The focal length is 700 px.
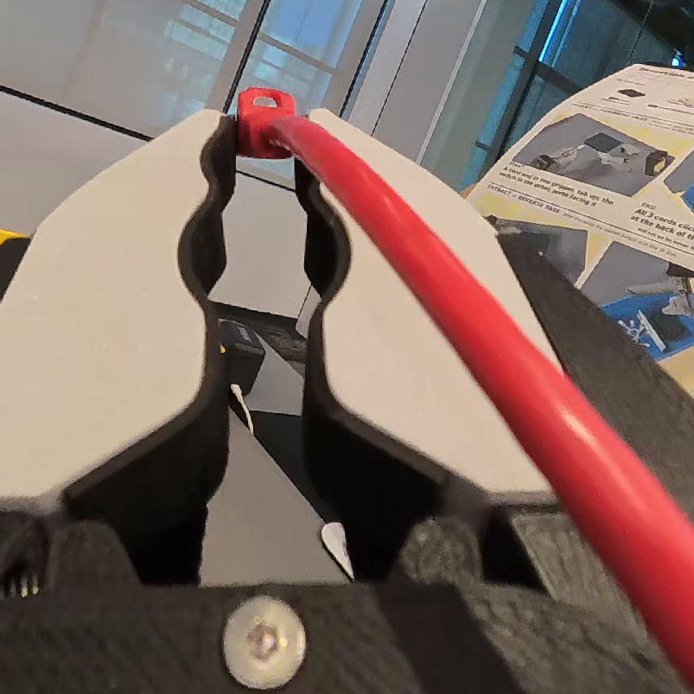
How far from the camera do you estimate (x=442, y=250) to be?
2.92 inches

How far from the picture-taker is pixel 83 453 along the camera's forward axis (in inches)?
2.77

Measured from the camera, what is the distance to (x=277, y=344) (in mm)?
3766

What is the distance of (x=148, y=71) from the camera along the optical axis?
3014mm

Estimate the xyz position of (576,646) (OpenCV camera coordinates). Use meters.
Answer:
(0.016, 0.020, 0.060)

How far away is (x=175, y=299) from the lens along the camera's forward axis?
0.279 ft

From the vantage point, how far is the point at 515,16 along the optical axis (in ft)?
12.165

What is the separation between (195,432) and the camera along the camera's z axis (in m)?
0.075

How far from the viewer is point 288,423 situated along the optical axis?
832mm

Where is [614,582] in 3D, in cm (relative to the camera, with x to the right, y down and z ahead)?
(2.1, 1.8, 6.7)

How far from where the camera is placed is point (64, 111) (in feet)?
9.239
